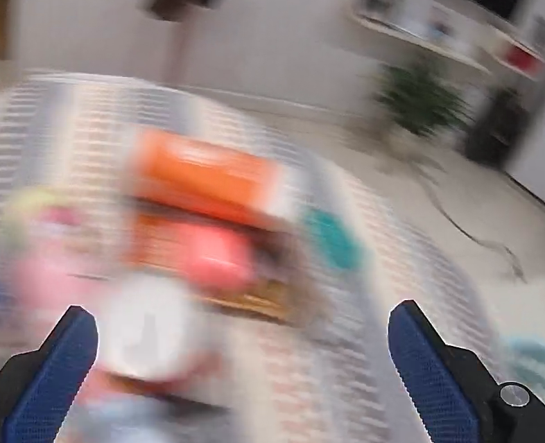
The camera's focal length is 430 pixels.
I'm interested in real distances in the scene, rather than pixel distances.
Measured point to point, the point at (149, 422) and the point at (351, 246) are 20 cm apart.
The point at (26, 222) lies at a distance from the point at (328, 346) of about 20 cm.
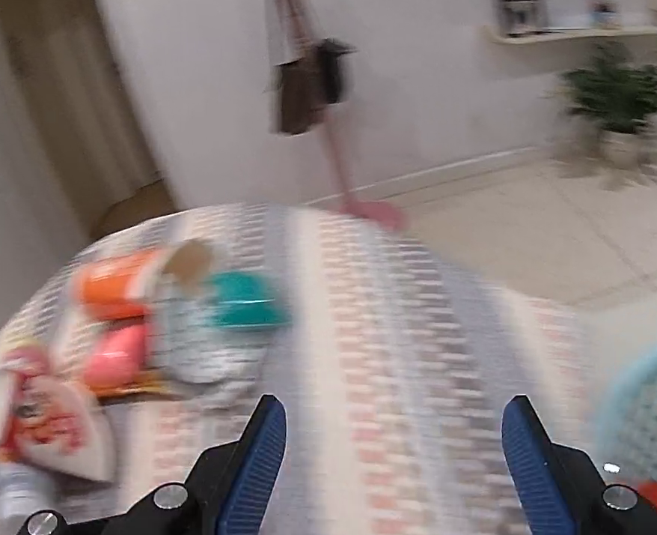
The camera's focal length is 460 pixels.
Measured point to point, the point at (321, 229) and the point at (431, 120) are 160 cm apart.
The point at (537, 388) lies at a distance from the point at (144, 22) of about 186 cm.
